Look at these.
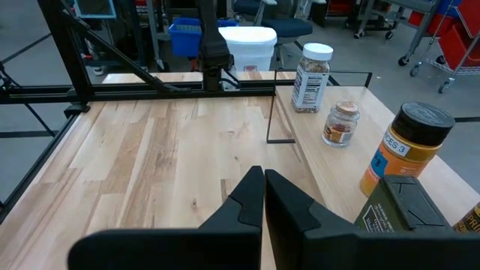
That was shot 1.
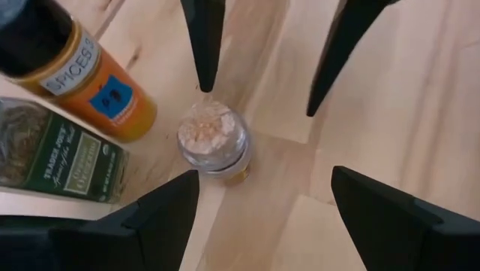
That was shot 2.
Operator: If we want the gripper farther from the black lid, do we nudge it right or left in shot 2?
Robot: right
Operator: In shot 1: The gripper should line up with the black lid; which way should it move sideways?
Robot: right
